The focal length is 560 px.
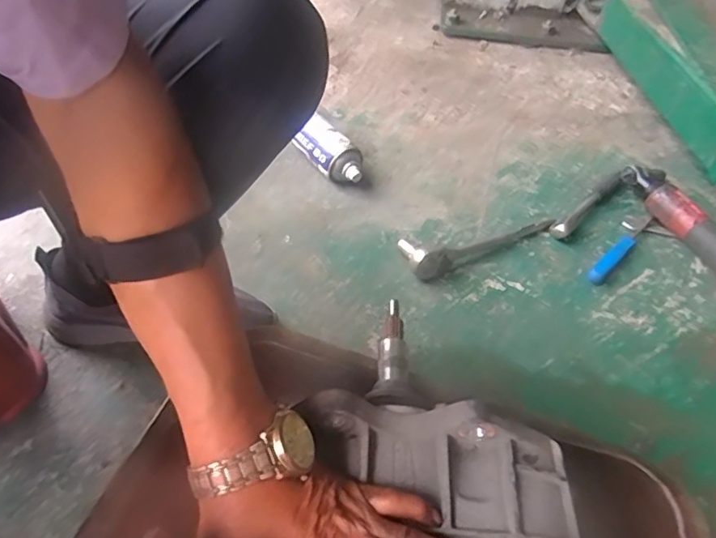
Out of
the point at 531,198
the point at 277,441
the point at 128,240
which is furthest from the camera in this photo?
the point at 531,198

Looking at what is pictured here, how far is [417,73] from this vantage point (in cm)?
112.4

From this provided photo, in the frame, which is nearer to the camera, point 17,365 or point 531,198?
point 17,365

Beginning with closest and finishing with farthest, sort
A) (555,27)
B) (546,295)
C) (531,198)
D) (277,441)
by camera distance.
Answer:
(277,441) < (546,295) < (531,198) < (555,27)

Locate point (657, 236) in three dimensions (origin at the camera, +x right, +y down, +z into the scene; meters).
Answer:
(0.418, -0.046, 0.799)

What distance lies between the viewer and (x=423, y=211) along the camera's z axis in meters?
0.828

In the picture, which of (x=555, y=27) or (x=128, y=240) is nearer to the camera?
(x=128, y=240)

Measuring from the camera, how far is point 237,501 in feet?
1.019

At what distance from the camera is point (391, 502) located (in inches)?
13.62

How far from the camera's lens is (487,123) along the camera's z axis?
1.004m

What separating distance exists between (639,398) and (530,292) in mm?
174

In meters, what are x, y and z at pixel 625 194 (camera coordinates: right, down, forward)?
(0.399, -0.111, 0.851)

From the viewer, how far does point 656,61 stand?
98.6cm

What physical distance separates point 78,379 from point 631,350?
0.631 m

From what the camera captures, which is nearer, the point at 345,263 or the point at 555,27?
the point at 345,263

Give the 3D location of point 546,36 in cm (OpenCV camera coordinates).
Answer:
(39.5, -48.6, 119.0)

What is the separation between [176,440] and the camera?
44.5cm

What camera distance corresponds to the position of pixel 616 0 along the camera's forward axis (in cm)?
108.5

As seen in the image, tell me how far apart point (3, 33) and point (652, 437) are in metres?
0.646

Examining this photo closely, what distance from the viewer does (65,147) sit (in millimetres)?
291

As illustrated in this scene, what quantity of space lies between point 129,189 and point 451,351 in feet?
1.491

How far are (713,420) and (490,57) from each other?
79.5 cm

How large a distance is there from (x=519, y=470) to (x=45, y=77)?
363 mm
